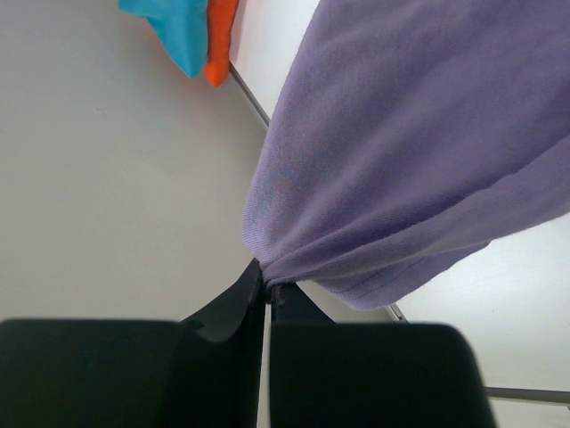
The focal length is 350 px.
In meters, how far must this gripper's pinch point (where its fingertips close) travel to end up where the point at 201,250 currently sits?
0.286

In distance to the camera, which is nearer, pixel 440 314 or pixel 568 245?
pixel 568 245

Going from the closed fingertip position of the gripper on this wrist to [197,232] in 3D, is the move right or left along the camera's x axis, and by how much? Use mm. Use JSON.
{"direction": "left", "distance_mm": 100}

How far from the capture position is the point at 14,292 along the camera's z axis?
1.092ft

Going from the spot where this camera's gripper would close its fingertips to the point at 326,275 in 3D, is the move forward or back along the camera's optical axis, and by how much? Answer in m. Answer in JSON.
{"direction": "back", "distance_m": 0.025}

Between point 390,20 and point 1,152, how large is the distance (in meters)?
0.414

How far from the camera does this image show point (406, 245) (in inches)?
5.28

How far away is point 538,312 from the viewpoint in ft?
0.916

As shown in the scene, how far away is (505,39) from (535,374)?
287 mm

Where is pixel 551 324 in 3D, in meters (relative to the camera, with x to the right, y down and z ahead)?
(0.212, 0.085, 0.275)

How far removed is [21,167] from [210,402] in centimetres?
44.0

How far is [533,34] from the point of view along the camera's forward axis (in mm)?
169

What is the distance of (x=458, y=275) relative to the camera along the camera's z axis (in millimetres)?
325

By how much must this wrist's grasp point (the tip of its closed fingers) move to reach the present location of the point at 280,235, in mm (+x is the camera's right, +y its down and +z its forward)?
(4, -9, -9)

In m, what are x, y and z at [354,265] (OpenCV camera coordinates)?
(0.025, 0.018, 0.129)

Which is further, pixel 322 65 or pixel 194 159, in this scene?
pixel 194 159

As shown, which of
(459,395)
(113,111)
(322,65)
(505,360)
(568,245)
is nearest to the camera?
(459,395)

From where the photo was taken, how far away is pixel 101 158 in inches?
16.33

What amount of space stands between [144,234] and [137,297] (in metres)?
0.072

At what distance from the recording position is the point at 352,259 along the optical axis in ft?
0.421

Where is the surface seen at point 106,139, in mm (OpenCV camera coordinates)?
(-219, -96, 427)

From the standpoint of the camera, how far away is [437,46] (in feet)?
0.572

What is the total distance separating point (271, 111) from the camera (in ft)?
1.431

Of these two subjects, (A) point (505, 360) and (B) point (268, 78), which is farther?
(B) point (268, 78)

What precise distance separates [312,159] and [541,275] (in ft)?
0.748

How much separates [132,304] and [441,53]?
1.163 feet

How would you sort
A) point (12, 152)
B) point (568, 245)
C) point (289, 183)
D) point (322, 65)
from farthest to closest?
point (12, 152) > point (568, 245) > point (322, 65) > point (289, 183)
